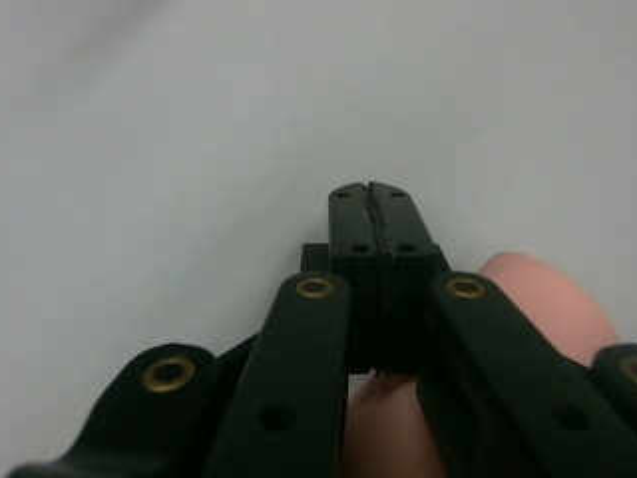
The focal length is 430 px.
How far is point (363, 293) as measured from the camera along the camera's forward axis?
3.26 inches

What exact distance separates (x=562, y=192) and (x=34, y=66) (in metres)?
0.17

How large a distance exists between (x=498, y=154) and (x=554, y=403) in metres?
0.08

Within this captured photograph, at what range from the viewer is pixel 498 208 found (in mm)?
113

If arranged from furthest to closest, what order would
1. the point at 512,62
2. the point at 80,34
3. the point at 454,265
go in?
the point at 80,34 → the point at 512,62 → the point at 454,265

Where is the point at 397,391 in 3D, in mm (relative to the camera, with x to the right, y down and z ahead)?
(16, 30, 85)

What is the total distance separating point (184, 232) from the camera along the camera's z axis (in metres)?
0.12

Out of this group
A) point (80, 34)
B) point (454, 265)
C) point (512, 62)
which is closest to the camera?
point (454, 265)

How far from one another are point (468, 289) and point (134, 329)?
83 millimetres

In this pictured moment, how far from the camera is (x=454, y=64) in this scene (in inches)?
5.21

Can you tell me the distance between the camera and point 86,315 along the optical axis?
0.11 meters

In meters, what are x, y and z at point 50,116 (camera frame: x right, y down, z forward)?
(-0.087, -0.040, 0.142)

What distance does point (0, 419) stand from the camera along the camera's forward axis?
0.349 feet

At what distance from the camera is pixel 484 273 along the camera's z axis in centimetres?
9.4

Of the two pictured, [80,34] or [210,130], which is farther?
[80,34]

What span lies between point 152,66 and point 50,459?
0.385 feet

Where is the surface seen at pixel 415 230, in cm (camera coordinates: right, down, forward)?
(2.0, -0.2, 8.7)

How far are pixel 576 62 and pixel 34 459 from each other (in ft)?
0.59

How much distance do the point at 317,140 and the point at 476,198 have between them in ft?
0.16

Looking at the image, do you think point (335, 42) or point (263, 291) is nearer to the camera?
point (263, 291)

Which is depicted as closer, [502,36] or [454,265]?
[454,265]

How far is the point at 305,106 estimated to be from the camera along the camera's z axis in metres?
0.13

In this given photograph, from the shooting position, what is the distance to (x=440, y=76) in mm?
131
